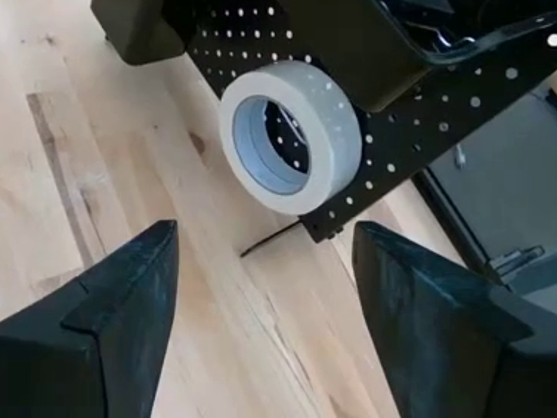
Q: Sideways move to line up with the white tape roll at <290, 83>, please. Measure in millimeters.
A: Roughly 37 mm right.
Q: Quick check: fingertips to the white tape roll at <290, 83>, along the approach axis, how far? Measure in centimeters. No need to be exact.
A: About 24 cm along the axis.
